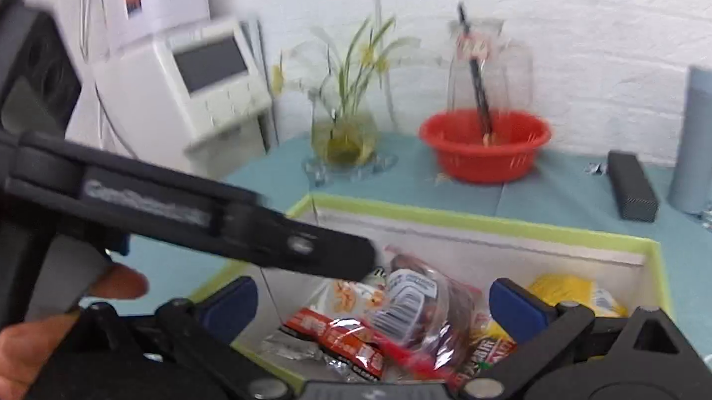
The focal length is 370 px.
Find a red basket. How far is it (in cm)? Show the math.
Position in the image: (455, 160)
Edges: (427, 143), (538, 148)
Size in the image = √((538 - 427)² + (148 - 143)²) = 111 px
Physical size ≈ 14.2 cm
Distance from the camera = focal length × physical size / size in the image = 370 × 14.2 / 111 = 47.3 cm
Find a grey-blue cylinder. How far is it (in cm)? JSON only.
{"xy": [692, 180], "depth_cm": 33.5}
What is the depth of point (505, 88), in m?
0.47
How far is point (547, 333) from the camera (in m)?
0.07
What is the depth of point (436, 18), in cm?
54.6
